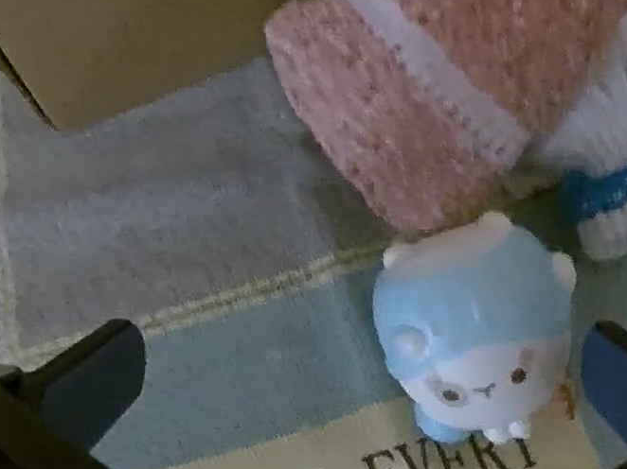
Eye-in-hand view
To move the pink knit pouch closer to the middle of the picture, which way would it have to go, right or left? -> left
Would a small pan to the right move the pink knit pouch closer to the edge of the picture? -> no
